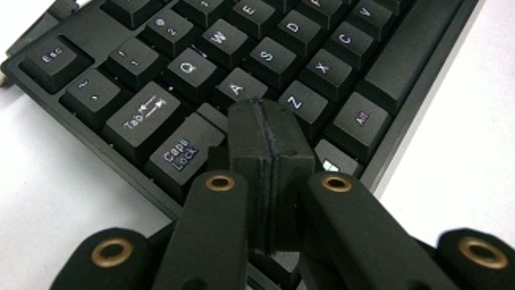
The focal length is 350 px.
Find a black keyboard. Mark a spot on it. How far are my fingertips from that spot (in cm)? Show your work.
Where the fingertips would meet: pixel (256, 129), depth: about 11.4 cm
Black keyboard: pixel (301, 11), depth: about 14.6 cm
Ahead = object depth - fingertip depth = 14.6 - 11.4 = 3.2 cm
Right of the fingertips: about 2.2 cm
Down from the fingertips: about -4.8 cm
Distance = sqrt(ahead^2 + right^2 + down^2) = sqrt(3.2^2 + 2.2^2 + (-4.8)^2) = 6.2 cm
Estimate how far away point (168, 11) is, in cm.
13.6
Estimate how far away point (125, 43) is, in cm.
12.7
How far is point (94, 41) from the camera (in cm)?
13.0
